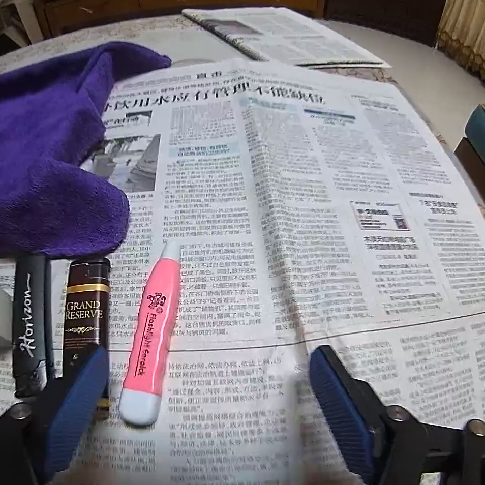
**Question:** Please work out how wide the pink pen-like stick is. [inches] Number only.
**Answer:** 0.6

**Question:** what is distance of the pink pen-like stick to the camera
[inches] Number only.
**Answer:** 4.7

